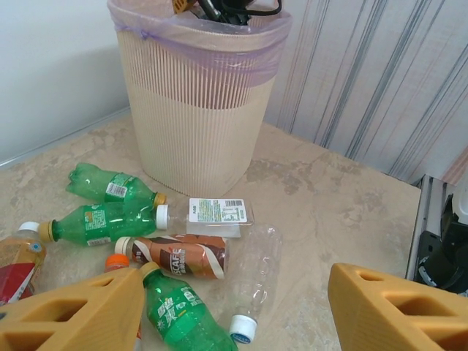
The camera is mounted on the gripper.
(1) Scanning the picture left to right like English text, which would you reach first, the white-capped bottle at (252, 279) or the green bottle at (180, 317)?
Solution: The green bottle
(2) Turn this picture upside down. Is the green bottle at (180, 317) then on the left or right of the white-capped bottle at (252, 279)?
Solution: Right
